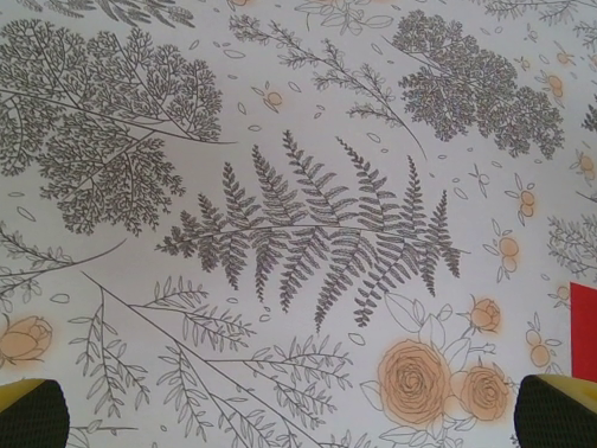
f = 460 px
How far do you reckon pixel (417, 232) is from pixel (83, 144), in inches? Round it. 7
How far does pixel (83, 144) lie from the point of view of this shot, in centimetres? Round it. 21
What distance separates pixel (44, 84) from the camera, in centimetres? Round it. 21
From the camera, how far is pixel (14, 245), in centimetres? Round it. 19
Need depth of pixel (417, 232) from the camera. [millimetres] 251
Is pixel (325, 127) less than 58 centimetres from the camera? Yes.
